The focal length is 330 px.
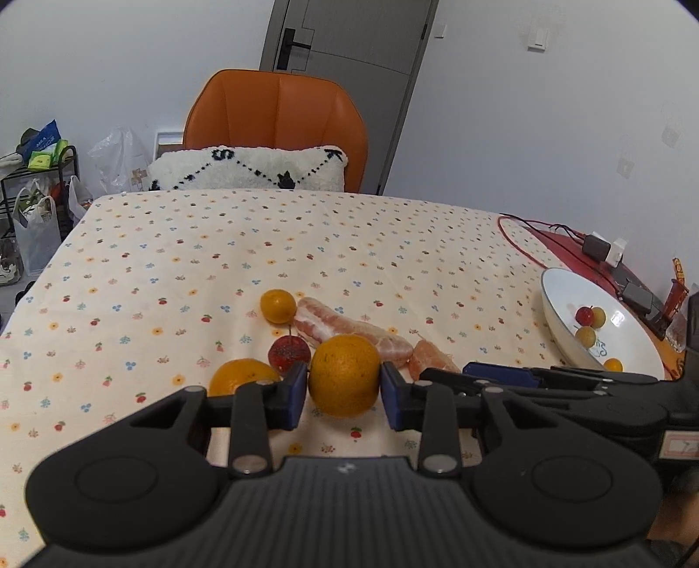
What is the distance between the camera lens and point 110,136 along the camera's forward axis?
1.066 metres

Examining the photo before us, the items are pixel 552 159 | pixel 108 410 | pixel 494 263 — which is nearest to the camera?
pixel 108 410

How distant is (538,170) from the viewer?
0.975 meters

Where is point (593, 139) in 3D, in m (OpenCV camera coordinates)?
(0.802, -0.496, 0.737)

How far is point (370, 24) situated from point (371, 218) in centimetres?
161.1

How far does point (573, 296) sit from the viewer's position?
343 mm

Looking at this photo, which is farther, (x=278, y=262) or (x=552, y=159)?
(x=552, y=159)

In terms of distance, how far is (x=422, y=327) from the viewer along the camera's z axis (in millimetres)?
261

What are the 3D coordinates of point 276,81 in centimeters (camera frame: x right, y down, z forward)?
(-18.4, -55.6, 71.7)

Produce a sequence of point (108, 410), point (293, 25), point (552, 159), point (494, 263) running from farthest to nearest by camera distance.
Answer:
point (293, 25) > point (552, 159) > point (494, 263) > point (108, 410)

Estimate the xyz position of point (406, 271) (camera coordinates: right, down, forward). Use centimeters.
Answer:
(6.1, -2.1, 32.5)

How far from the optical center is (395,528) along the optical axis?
4.2 cm

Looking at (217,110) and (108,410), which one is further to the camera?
(217,110)

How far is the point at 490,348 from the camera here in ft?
0.848

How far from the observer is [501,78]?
1040 mm

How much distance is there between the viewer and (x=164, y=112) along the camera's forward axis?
1.284 metres

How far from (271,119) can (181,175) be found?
31.2 centimetres

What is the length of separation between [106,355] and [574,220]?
118.4 centimetres

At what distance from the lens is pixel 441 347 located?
0.245 metres

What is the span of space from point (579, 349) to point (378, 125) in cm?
182.1

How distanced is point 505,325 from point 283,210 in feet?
0.914

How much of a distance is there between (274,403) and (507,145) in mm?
1350

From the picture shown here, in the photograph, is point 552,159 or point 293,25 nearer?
point 552,159
